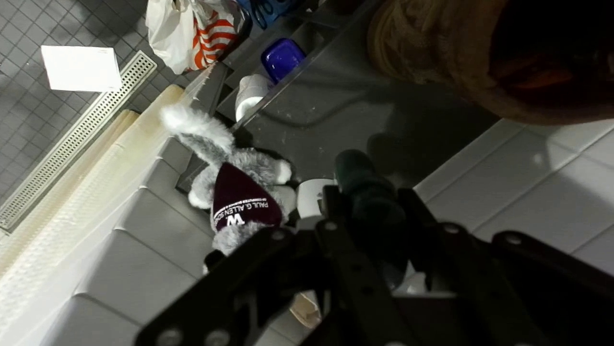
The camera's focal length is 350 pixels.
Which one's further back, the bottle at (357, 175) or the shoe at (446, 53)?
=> Looks like the shoe.
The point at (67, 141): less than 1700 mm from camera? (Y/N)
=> Y
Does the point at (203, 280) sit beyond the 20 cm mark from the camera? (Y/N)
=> N
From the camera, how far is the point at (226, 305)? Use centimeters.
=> Looks like 8.7 cm.
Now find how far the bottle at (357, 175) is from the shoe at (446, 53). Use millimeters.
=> They're about 129 mm apart.
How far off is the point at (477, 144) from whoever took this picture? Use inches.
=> I'd say 16.4 in.
